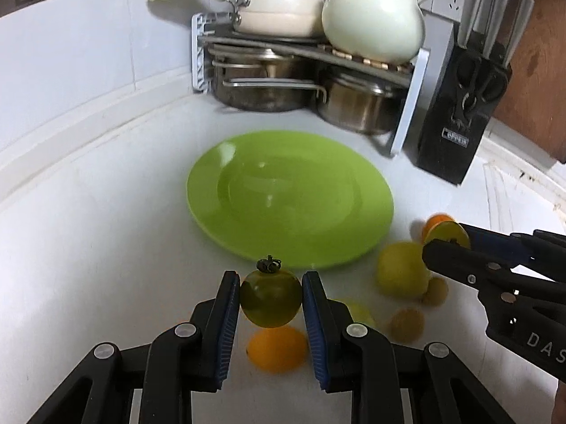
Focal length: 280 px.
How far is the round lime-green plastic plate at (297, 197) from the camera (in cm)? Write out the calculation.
True span ≈ 21.5 cm
Edge pixels: (187, 179), (392, 216)
Apparent span = √((392 − 187)² + (216 − 179)²) = 208 px
Depth = focal length × true span ÷ apparent span = 280 × 21.5 ÷ 208 = 28.9 cm
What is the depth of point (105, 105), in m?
0.368
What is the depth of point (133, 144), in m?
0.364
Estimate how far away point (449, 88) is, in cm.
28.4
